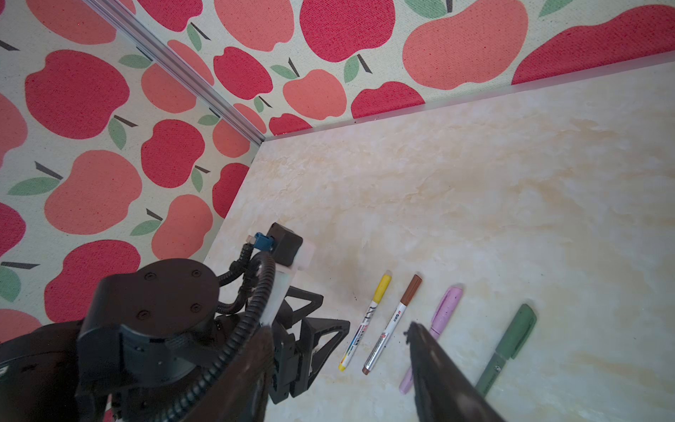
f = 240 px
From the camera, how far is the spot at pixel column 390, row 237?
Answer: 15.6 in
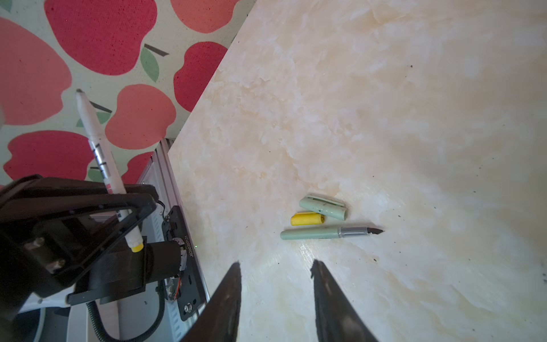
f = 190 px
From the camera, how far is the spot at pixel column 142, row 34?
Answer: 15.0 in
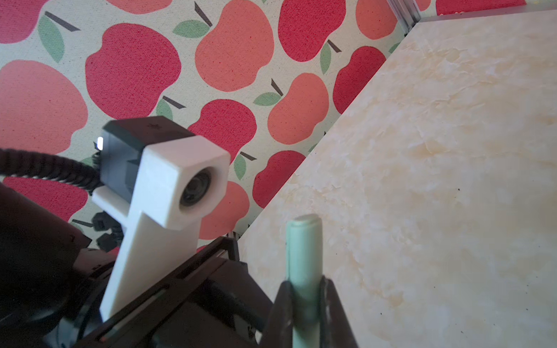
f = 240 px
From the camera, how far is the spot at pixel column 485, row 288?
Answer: 8.8 in
